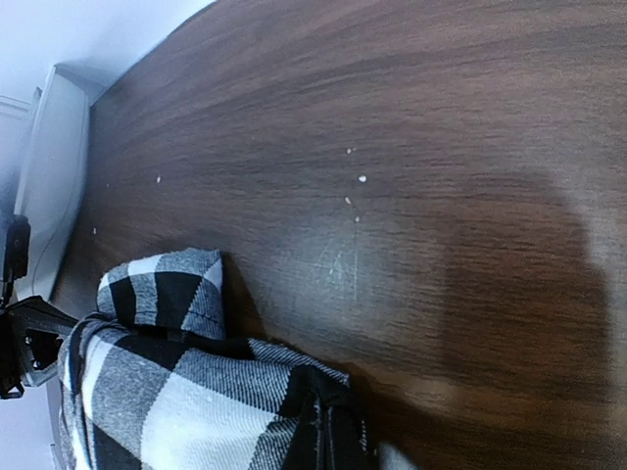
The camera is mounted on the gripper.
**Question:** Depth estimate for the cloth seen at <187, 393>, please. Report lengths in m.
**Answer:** ~0.094 meters

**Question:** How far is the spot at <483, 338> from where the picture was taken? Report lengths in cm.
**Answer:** ~7.7 centimeters

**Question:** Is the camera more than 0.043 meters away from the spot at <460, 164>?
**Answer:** yes

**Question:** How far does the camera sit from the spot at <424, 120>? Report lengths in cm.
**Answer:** ~9.5 centimeters

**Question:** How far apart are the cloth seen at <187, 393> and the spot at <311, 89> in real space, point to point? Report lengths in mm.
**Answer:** ~120 millimeters

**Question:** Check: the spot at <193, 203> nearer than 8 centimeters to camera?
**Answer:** no

